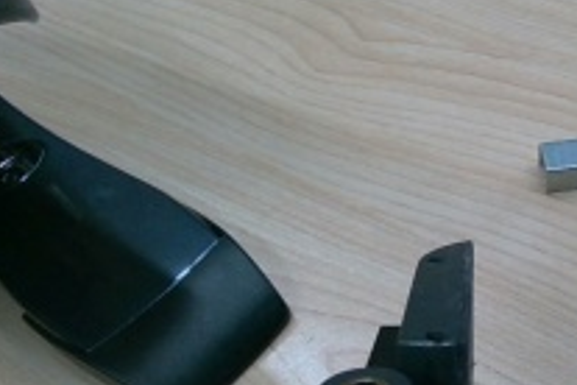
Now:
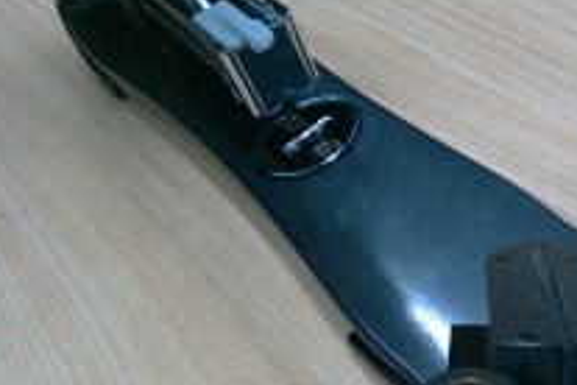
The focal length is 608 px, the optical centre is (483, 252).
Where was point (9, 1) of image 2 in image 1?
out of view
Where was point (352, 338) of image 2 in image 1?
[25, 319]
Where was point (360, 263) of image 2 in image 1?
[30, 258]
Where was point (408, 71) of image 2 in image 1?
[112, 114]
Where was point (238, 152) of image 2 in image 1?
out of view
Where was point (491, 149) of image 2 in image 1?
[168, 168]
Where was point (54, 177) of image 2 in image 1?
out of view
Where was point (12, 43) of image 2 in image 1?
out of view
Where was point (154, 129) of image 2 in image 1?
out of view
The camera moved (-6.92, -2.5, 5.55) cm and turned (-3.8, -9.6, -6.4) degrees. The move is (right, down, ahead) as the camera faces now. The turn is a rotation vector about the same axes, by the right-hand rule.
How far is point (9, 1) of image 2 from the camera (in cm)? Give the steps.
In image 1: out of view, so can't triangulate
Depth by eye ≈ 24.5 cm
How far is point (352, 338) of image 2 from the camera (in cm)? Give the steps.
In image 1: (25, 319)
Lens distortion: small
Without the rotation = (25, 319) rotated by (3.8, 9.6, 6.4) degrees = (167, 233)
Parallax in x = 167 − 352 = -185 px
Pixels from centre = 167 − 483 = -316 px
Depth = (focal length × move right − pixels from centre × move ahead) / parallax = (608 × (-6.92) − (-316) × 5.55) / (-185) = (-4207.36 − (-1753.8)) / (-185) = -2453.56 / (-185) = 13.3 cm
